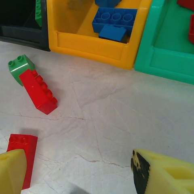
Prompt: if the hand moves 95 millimeters straight ahead, does it still fall short of the small brick located at (21,66)
Response: Yes

Prompt: lateral delta fingertips to the small brick located at (21,66)
Use mm. No need to be exact.
Response: 85 left

